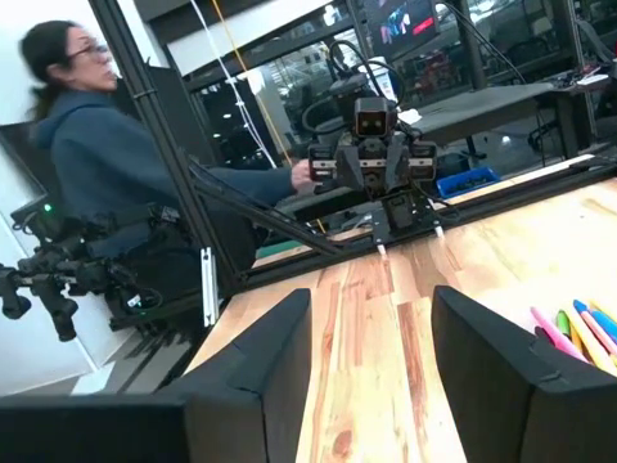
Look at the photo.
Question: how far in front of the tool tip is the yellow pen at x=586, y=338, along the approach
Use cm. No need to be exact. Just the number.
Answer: 20

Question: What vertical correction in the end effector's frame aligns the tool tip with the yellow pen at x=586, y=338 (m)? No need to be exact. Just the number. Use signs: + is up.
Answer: -0.15

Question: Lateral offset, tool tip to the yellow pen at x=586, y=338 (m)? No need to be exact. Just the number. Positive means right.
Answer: +0.21

